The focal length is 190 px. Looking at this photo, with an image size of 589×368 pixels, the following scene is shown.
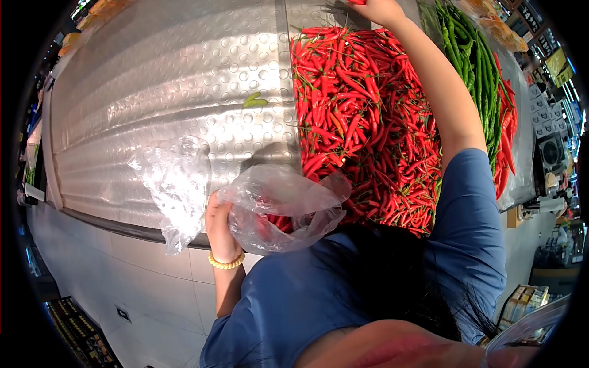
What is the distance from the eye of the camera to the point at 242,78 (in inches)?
14.27

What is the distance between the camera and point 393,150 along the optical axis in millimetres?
375

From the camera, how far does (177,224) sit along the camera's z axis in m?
0.41

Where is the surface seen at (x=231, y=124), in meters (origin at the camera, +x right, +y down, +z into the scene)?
(-0.163, -0.122, 0.395)

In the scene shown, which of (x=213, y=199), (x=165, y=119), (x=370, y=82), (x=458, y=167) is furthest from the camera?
(x=165, y=119)

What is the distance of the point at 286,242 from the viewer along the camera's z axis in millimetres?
250

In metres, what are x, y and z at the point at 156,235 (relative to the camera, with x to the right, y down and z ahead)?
(-0.439, 0.170, 0.417)

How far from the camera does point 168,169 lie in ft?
1.29

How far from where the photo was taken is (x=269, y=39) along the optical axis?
1.083ft

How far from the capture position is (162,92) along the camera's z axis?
1.119 feet

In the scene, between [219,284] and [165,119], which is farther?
[165,119]

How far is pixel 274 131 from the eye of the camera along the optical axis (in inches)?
16.43

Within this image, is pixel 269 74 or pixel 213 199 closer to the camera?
pixel 213 199

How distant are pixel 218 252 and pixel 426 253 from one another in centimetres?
28.6

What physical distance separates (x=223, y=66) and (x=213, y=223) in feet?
1.09

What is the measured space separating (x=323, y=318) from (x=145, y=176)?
50.6 centimetres

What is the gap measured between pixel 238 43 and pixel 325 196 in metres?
0.38

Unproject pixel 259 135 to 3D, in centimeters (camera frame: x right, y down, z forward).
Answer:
(-9.9, -9.7, 41.0)

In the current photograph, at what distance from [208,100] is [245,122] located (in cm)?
10.9

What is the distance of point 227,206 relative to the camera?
0.881 ft

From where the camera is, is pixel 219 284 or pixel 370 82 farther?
pixel 370 82

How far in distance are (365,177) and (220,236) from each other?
0.31 m

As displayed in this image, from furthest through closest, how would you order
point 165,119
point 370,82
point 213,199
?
point 165,119 → point 370,82 → point 213,199
